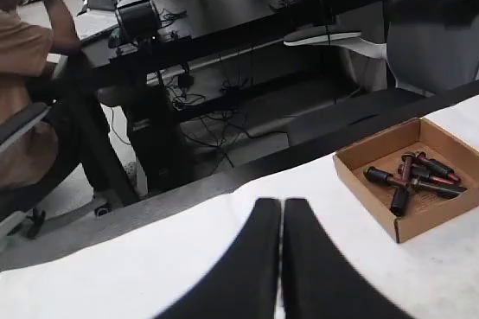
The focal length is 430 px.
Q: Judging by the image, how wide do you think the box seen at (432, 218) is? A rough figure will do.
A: 16 cm.
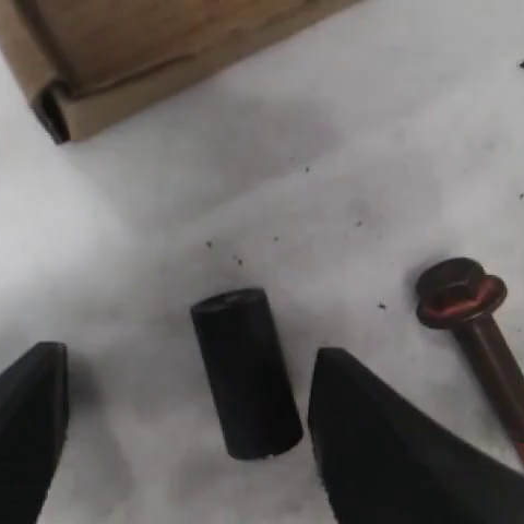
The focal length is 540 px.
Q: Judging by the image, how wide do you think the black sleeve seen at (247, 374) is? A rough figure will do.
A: 2 cm.
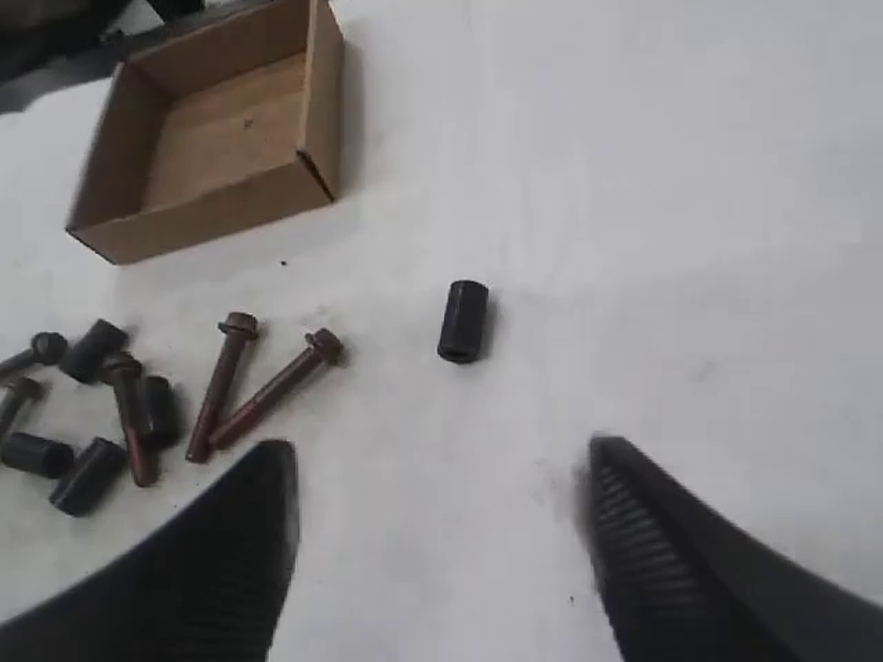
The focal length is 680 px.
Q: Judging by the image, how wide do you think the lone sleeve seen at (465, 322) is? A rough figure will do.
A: 2 cm.
